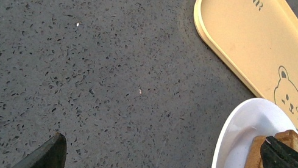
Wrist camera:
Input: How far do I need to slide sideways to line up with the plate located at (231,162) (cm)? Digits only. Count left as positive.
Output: -8.5
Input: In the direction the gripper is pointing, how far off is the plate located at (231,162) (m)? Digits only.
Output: 0.100
